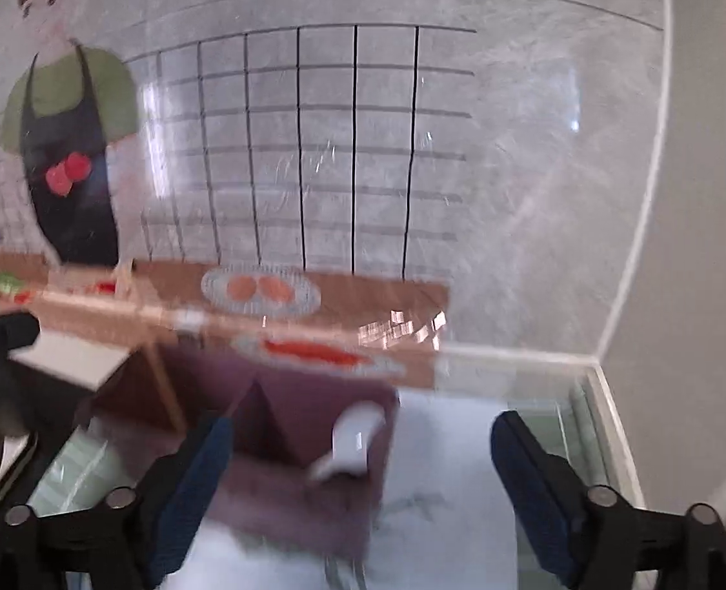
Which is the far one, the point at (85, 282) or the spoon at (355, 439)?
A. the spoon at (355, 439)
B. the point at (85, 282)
B
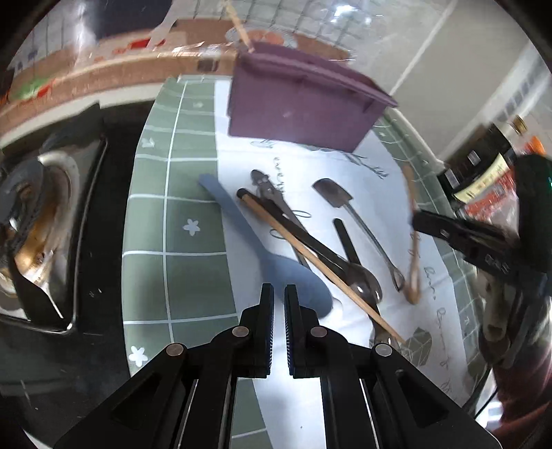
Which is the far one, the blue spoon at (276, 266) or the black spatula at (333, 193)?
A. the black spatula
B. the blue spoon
A
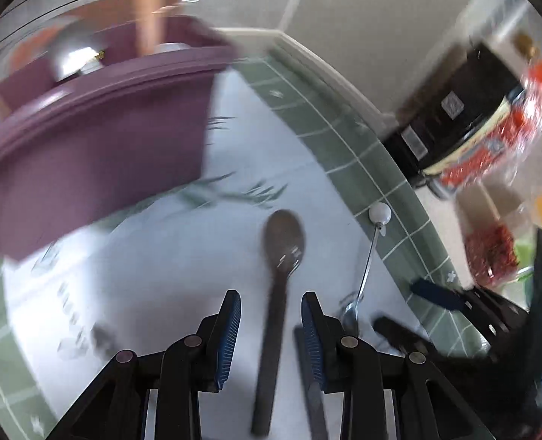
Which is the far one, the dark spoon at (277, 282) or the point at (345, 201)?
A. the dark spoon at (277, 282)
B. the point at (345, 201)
B
